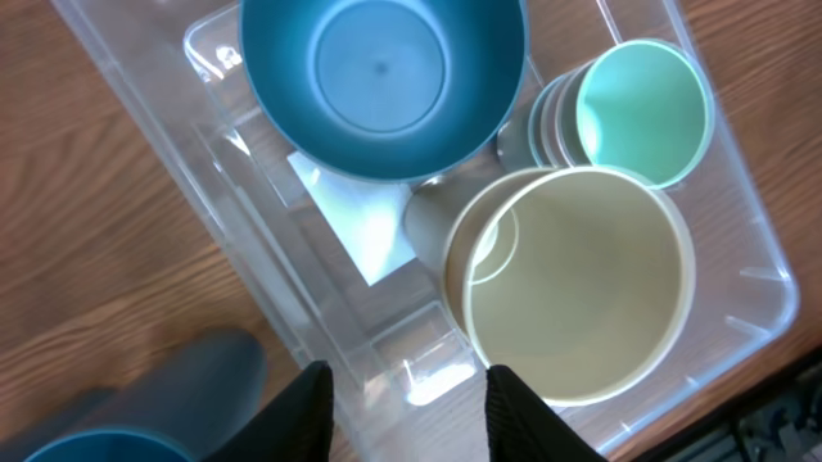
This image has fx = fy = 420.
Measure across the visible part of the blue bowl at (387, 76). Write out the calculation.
Actual size ≈ 15.8 cm
Edge pixels: (253, 90), (518, 90)
Size in pixels = 518 − 253 = 265 px
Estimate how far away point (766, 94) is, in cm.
39.0
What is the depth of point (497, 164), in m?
0.355
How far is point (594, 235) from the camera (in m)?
0.184
